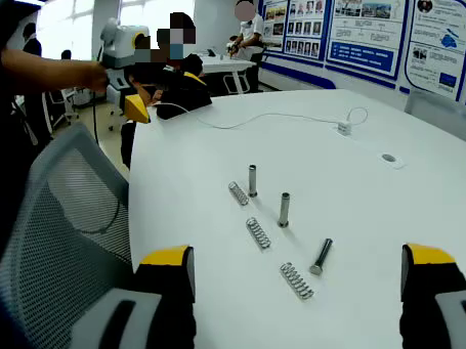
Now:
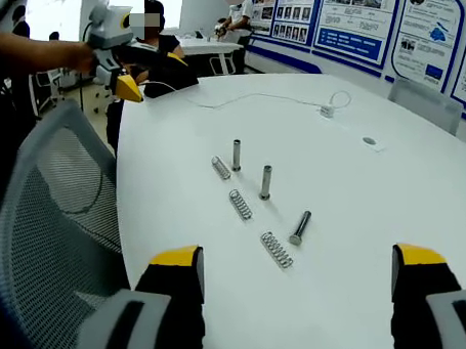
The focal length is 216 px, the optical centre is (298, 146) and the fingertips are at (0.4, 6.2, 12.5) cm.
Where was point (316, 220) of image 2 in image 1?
[337, 246]
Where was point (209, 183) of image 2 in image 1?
[226, 209]
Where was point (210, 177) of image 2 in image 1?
[227, 203]
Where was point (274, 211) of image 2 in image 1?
[294, 239]
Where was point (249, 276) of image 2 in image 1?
[267, 308]
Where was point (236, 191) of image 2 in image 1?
[253, 219]
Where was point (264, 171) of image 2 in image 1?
[282, 198]
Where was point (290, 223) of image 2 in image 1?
[310, 252]
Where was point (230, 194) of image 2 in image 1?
[248, 222]
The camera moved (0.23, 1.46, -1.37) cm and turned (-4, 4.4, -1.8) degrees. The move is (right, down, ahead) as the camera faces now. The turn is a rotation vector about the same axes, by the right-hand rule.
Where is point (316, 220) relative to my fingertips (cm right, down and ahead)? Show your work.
Match in image 1: (337, 246)
Lens distortion: too large to triangulate
Depth ~ 30.8 cm
Right of the camera ~ 2.7 cm
Down from the camera ~ 11.0 cm
Offset = (right, down, depth) - fingertips = (2.7, 11.0, 30.8) - (0.4, 6.2, 12.5) = (2.3, 4.8, 18.3) cm
Would closing now pinch that exact spot? no
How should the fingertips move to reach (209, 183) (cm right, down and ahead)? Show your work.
Match in image 1: (226, 209)
Lens distortion: too large to triangulate
Depth ~ 32.8 cm
Right of the camera ~ -14.6 cm
Down from the camera ~ 6.1 cm
Offset = (right, down, depth) - fingertips = (-14.6, 6.1, 32.8) - (0.4, 6.2, 12.5) = (-15.0, -0.1, 20.3) cm
Would closing now pinch that exact spot? no
